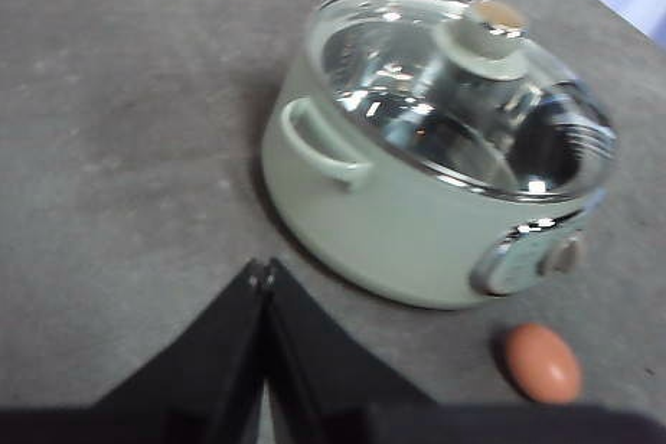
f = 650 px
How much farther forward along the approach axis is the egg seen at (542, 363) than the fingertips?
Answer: It's 10 in.
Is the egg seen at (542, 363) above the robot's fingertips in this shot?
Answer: No.
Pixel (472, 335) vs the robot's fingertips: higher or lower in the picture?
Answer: In the picture, pixel (472, 335) appears lower than the robot's fingertips.
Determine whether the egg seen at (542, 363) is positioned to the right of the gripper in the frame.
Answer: yes
